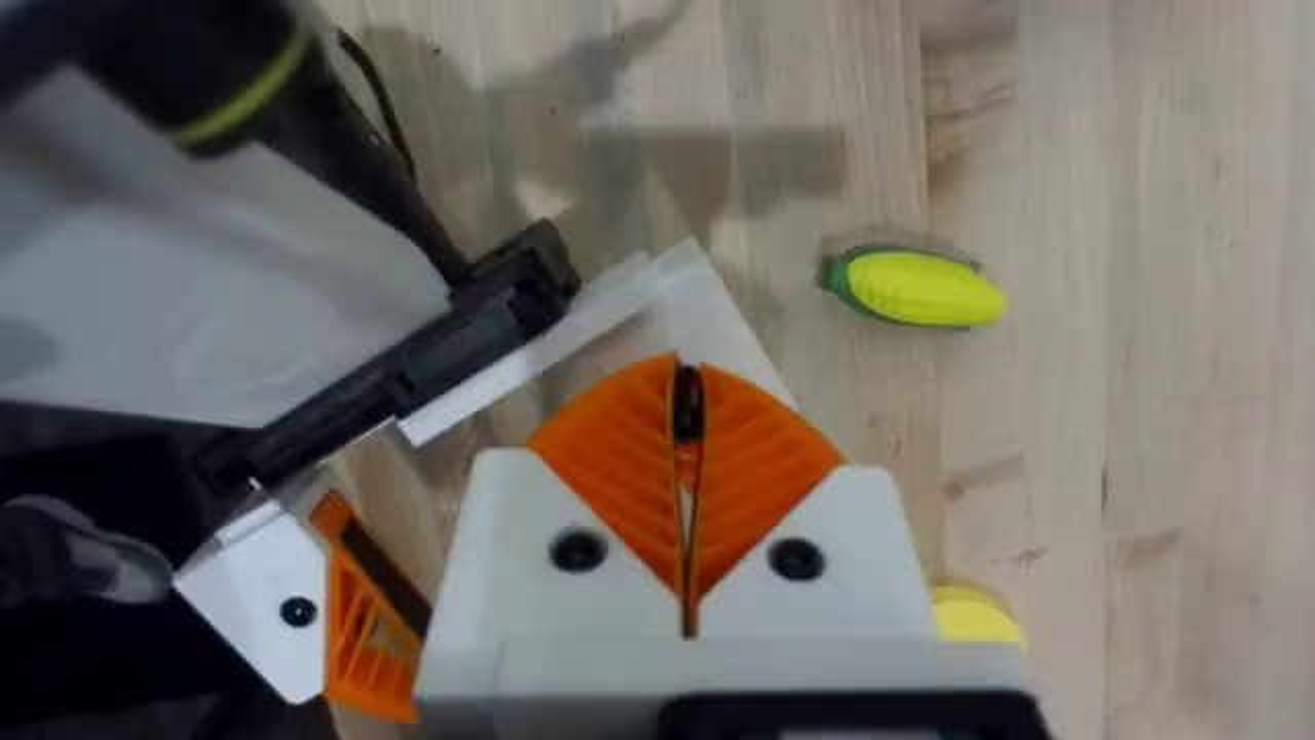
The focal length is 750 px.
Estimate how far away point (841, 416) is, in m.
0.400
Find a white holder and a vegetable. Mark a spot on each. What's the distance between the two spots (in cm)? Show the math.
White holder: pixel (640, 307), depth ≈ 18.5 cm
Vegetable: pixel (919, 290), depth ≈ 35.4 cm
Gap across the image ≈ 12.7 cm
Depth gap = 35.4 − 18.5 = 16.9 cm
Distance = √(gap across the image² + depth gap²) = √(12.7² + 16.9²) = 21.1 cm
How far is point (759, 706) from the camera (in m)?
0.095
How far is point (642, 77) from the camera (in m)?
0.350
